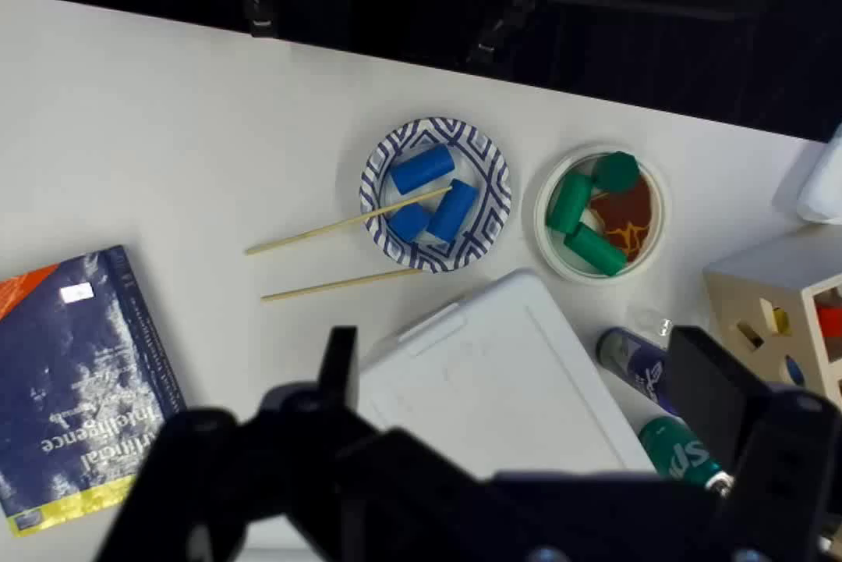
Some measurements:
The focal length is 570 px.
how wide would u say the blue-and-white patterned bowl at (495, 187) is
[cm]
15.2 centimeters

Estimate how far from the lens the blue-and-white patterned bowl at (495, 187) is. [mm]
580 millimeters

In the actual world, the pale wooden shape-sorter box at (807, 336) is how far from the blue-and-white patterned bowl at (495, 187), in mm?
307 millimeters

